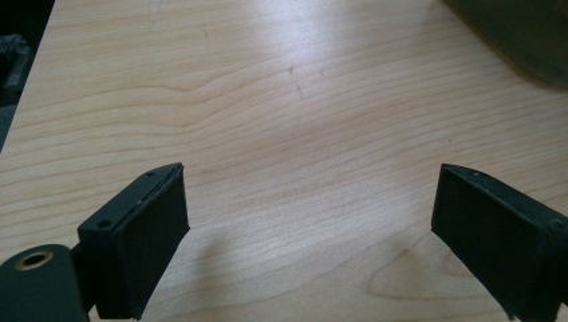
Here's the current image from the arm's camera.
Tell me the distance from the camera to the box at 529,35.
The box at 529,35 appears at a camera distance of 17.1 cm.
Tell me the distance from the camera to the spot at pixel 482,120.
The spot at pixel 482,120 appears at a camera distance of 13.9 cm.
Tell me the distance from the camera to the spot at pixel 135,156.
The spot at pixel 135,156 appears at a camera distance of 13.4 cm.
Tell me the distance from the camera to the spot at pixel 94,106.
The spot at pixel 94,106 appears at a camera distance of 15.2 cm.
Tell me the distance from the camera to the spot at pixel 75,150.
The spot at pixel 75,150 appears at a camera distance of 13.7 cm.
